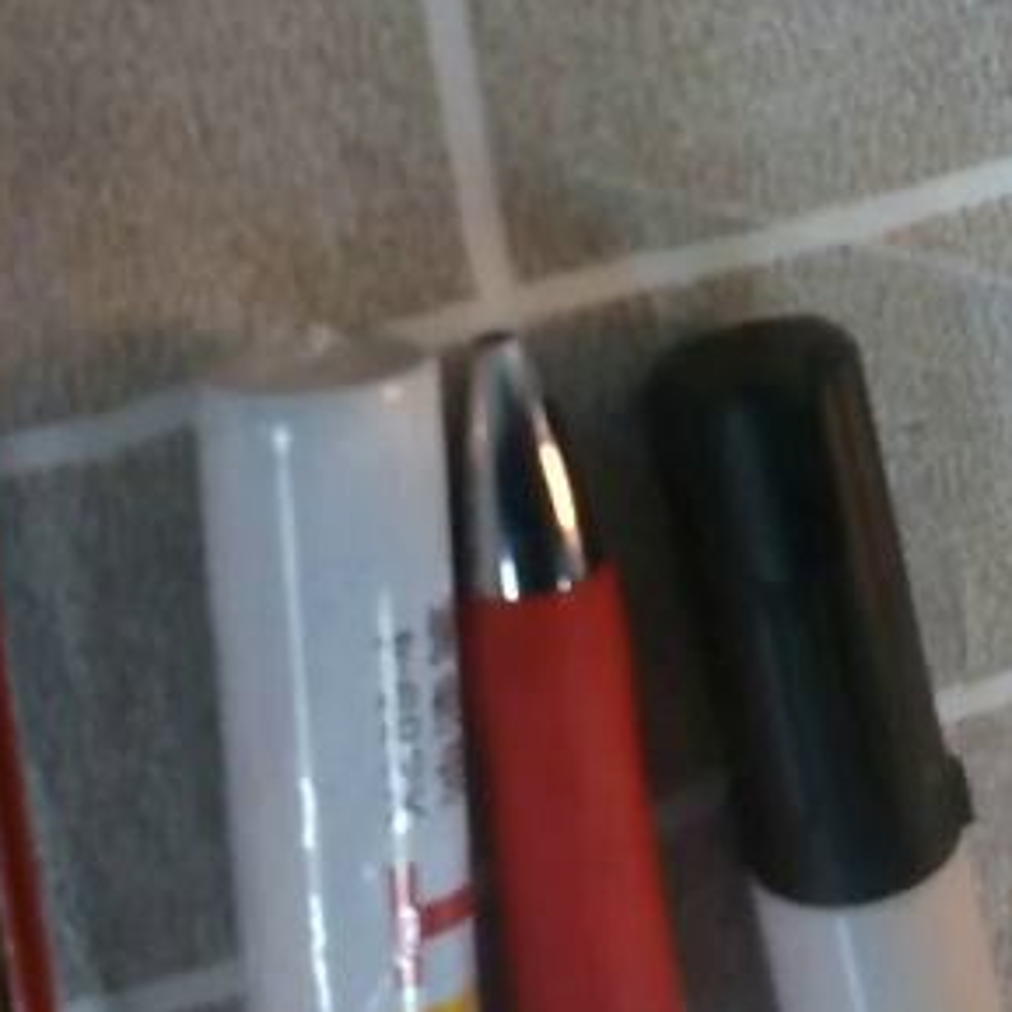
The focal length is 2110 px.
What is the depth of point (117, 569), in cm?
13.4
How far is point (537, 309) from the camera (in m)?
0.140
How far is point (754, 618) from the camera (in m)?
0.134
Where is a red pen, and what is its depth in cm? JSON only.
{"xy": [541, 607], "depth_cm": 13.4}
